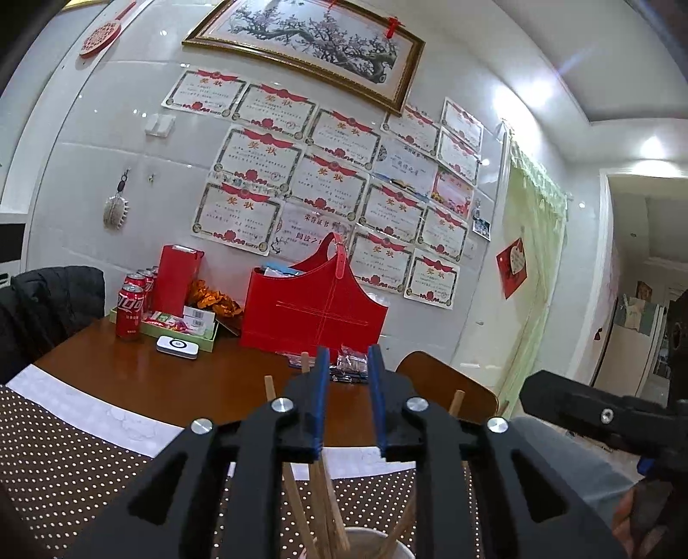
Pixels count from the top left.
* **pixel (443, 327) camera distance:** 1186 millimetres.
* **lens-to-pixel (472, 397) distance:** 659 millimetres.
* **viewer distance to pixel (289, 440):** 70 millimetres.
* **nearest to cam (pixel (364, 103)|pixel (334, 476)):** Pixel (334, 476).
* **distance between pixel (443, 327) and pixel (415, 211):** 552 millimetres.
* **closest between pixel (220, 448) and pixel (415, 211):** Pixel (220, 448).
